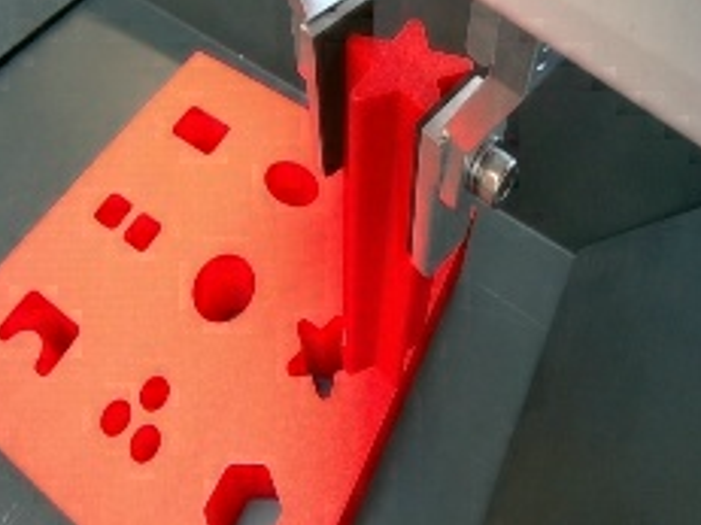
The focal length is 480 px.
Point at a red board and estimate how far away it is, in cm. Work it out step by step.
Location: (153, 344)
Edges: (68, 196), (360, 487)
Size in pixels = √((360 - 68)² + (487 - 196)²) = 412 px
Real size ≈ 22.8 cm
Depth = focal length × real size / size in pixels = 480 × 22.8 / 412 = 26.6 cm
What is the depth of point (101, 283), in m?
0.272
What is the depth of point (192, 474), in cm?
22.9
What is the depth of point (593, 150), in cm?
30.5
